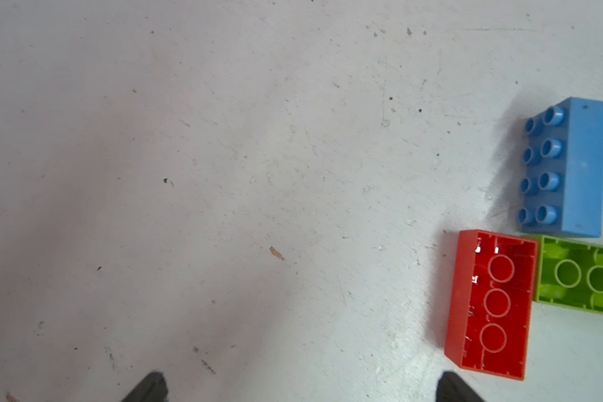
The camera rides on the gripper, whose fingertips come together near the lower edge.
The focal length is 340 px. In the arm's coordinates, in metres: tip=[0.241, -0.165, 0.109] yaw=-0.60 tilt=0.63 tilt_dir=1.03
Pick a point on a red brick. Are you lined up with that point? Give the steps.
Red brick: at (490, 305)
Where the gripper would land if lowered vertically: (305, 328)
Offset right in the image ≈ 0.094 m
Offset up in the image ≈ 0.013 m
Image right, in the arm's axes = (cos(yaw), sin(yaw)) = (cos(-0.60), sin(-0.60)) = (0.825, -0.565)
Image up, in the arm's axes = (-sin(yaw), cos(yaw)) = (0.565, 0.825)
Move = offset right × image right + offset up × image up = 0.094 × (0.825, -0.565) + 0.013 × (0.565, 0.825) = (0.085, -0.042) m
Goal = tip + move = (0.241, -0.165) + (0.085, -0.042) = (0.326, -0.207) m
Length of the move = √(0.085² + (-0.042)²) = 0.095 m
Lined up (within 0.02 m)? 0.095 ≥ 0.02, so no
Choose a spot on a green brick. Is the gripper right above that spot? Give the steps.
Green brick: at (600, 285)
Where the gripper would land if lowered vertically: (305, 328)
Offset right in the image ≈ 0.149 m
Offset up in the image ≈ 0.023 m
Image right, in the arm's axes = (cos(yaw), sin(yaw)) = (cos(-0.60), sin(-0.60)) = (0.825, -0.565)
Image up, in the arm's axes = (-sin(yaw), cos(yaw)) = (0.565, 0.825)
Move = offset right × image right + offset up × image up = 0.149 × (0.825, -0.565) + 0.023 × (0.565, 0.825) = (0.136, -0.065) m
Goal = tip + move = (0.241, -0.165) + (0.136, -0.065) = (0.377, -0.230) m
Length of the move = √(0.136² + (-0.065)²) = 0.151 m
Lined up (within 0.02 m)? 0.151 ≥ 0.02, so no
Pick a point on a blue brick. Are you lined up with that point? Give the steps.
Blue brick: at (565, 166)
Where the gripper would land if lowered vertically: (305, 328)
Offset right in the image ≈ 0.127 m
Offset up in the image ≈ 0.077 m
Image right, in the arm's axes = (cos(yaw), sin(yaw)) = (cos(-0.60), sin(-0.60)) = (0.825, -0.565)
Image up, in the arm's axes = (-sin(yaw), cos(yaw)) = (0.565, 0.825)
Move = offset right × image right + offset up × image up = 0.127 × (0.825, -0.565) + 0.077 × (0.565, 0.825) = (0.148, -0.008) m
Goal = tip + move = (0.241, -0.165) + (0.148, -0.008) = (0.389, -0.173) m
Length of the move = √(0.148² + (-0.008)²) = 0.148 m
Lined up (within 0.02 m)? 0.148 ≥ 0.02, so no
